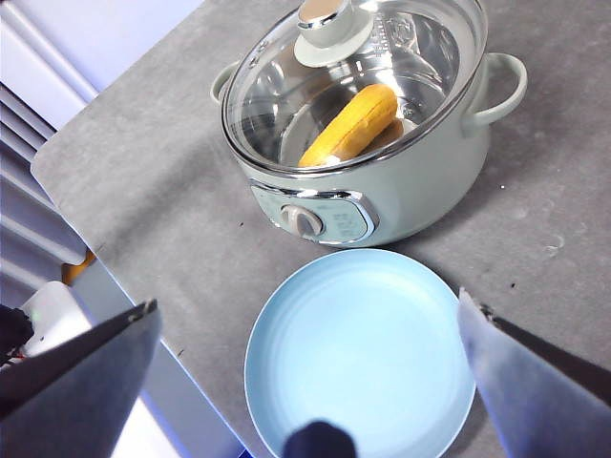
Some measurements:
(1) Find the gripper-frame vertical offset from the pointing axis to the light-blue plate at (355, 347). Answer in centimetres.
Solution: down by 16.8
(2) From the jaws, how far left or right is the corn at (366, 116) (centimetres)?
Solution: right by 5.3
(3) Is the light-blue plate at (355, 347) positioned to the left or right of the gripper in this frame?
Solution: right
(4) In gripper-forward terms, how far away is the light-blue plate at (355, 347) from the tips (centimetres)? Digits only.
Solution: 20.6
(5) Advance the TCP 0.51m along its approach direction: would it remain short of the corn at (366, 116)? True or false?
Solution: False.
